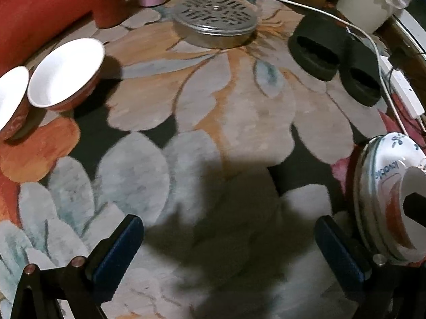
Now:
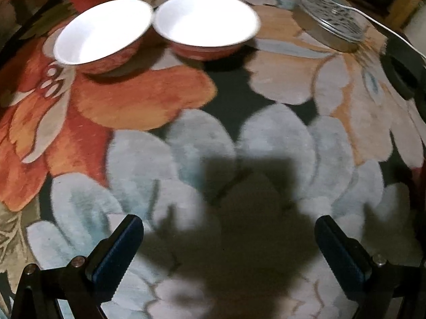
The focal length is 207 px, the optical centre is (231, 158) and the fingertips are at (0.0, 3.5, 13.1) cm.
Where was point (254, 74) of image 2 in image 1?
[112, 108]
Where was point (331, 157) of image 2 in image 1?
[190, 177]
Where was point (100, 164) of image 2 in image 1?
[16, 211]
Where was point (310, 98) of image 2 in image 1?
[169, 117]
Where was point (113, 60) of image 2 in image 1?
[9, 129]
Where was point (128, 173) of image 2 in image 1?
[31, 217]
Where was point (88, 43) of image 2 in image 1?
[0, 112]
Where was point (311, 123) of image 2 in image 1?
[168, 144]
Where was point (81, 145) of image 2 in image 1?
[5, 198]
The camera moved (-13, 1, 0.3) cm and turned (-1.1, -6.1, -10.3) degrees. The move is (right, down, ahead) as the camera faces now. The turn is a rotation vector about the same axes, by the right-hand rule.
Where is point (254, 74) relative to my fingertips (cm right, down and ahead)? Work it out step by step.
Match in image 1: (112, 108)
Lens distortion: too large to triangulate
Depth by eye: about 22.3 cm
Right of the camera: about 2.6 cm
Down from the camera: about -9.7 cm
Offset = (right, down, depth) - fingertips = (2.6, -9.7, 22.3) - (0.0, 3.5, 13.1) = (2.6, -13.2, 9.2) cm
Between the fingers? no
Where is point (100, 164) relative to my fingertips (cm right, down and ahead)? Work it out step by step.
Match in image 1: (16, 211)
Lens distortion: too large to triangulate
Depth by eye: about 16.3 cm
Right of the camera: about -12.1 cm
Down from the camera: about 0.5 cm
Offset = (right, down, depth) - fingertips = (-12.1, 0.5, 16.3) - (0.0, 3.5, 13.1) = (-12.1, -3.0, 3.2) cm
Between the fingers? no
